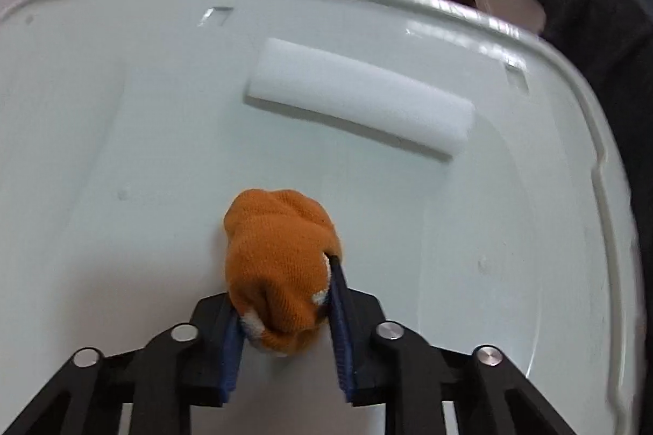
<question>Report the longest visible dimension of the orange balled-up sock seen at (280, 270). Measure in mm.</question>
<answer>57mm.</answer>
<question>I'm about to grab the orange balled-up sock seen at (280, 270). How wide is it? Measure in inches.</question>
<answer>I'd put it at 1.2in.</answer>
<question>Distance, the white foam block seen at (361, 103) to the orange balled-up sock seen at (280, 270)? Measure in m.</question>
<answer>The distance is about 0.102m.</answer>
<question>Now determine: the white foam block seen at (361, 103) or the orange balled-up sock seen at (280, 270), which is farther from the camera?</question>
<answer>I think the white foam block.</answer>
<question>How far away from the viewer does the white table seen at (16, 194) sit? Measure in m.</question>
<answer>The camera is 0.146m from the white table seen at (16, 194).</answer>
